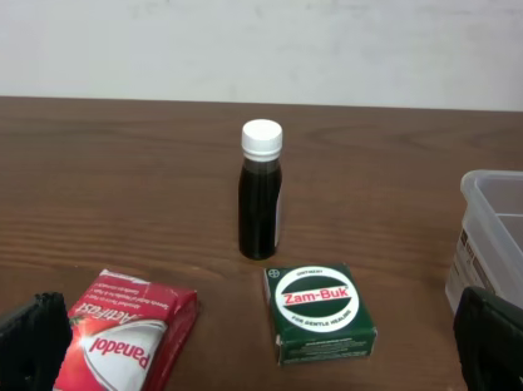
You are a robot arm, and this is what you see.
<question>If one were laid flat on top of the other, which could end up completely hidden from above, the green Zam-Buk box at <322, 326> or the white cap at <262, 133>?</question>
<answer>the white cap</answer>
<question>If you need the shorter item, which of the green Zam-Buk box at <322, 326> or the white cap at <262, 133> should you not choose?</question>
<answer>the green Zam-Buk box</answer>
